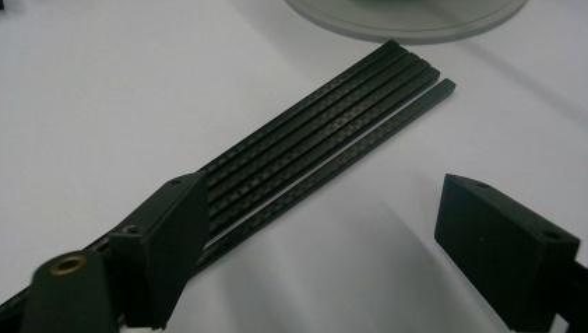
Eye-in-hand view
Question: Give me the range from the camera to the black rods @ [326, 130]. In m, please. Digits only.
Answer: 0.131

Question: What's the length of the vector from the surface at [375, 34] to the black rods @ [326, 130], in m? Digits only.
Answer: 0.068

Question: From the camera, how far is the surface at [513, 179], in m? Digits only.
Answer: 0.120

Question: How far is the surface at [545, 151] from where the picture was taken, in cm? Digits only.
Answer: 12.5

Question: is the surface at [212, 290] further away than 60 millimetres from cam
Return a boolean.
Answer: True

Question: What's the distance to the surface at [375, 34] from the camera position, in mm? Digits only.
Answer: 160

